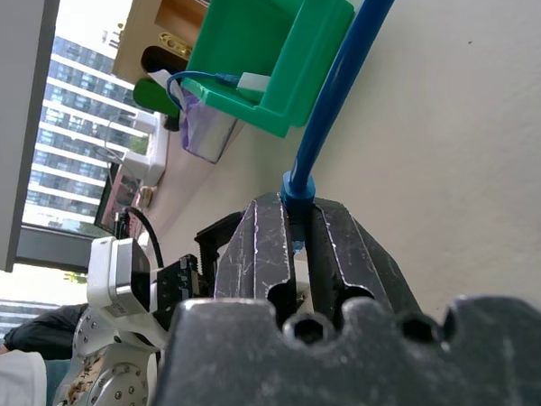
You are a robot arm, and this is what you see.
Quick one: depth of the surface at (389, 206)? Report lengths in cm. 18.5 cm
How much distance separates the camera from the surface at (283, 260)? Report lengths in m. 0.068 m
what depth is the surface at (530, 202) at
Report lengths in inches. 5.1 in
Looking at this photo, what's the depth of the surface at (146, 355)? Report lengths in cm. 29.3 cm
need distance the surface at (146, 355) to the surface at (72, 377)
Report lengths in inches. 2.2 in
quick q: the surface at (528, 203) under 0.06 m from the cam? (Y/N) N
